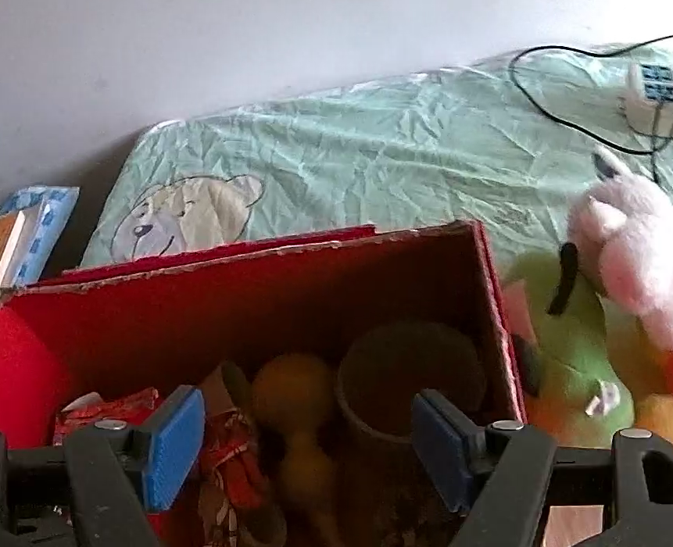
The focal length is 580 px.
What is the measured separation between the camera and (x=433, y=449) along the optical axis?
0.112m

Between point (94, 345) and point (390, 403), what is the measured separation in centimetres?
19.3

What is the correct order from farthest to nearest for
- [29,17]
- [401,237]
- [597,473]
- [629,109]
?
[29,17]
[629,109]
[401,237]
[597,473]

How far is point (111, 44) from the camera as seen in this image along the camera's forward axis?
60.3 centimetres

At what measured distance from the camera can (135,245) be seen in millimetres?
533

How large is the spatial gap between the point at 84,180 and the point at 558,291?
2.137ft

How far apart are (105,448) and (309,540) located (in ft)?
0.819

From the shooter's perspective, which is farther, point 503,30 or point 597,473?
point 503,30

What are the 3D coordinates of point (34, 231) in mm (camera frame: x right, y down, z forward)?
(-344, -46, 603)

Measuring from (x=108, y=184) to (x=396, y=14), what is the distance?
1.435ft

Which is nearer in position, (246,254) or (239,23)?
(246,254)

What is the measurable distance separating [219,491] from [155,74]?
513 mm

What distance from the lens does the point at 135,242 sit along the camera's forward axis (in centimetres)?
53.5

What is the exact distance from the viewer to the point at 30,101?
2.125 ft

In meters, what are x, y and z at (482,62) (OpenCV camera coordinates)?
(0.169, -0.240, 0.622)

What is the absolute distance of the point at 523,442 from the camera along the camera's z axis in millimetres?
90

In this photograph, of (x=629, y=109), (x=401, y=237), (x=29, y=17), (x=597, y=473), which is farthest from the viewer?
(x=29, y=17)

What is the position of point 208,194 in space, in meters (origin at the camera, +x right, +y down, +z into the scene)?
(-0.126, -0.078, 0.562)

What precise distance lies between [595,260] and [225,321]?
0.693 ft

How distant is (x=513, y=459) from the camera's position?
0.084m

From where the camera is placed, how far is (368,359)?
33.4cm

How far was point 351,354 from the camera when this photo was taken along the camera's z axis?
0.330 m
